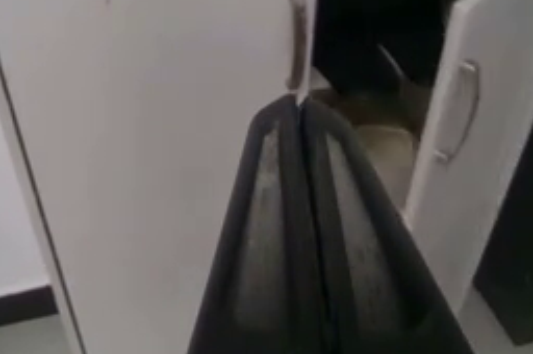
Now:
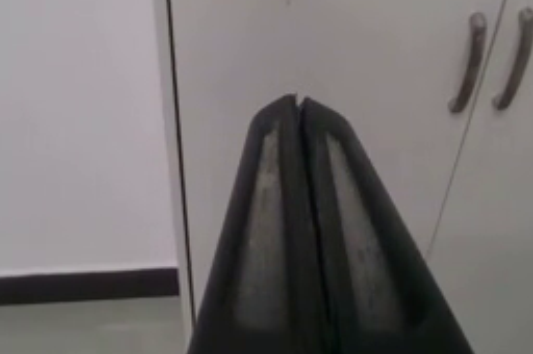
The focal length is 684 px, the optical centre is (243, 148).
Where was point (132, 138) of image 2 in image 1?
out of view
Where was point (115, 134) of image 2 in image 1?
out of view
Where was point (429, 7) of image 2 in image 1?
out of view
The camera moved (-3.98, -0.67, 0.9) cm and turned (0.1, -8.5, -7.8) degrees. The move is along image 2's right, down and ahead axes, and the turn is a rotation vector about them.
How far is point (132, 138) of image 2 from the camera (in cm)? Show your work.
In image 1: out of view, so can't triangulate
Depth: about 90.2 cm
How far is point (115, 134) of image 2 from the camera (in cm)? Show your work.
In image 1: out of view, so can't triangulate
Depth: about 89.7 cm
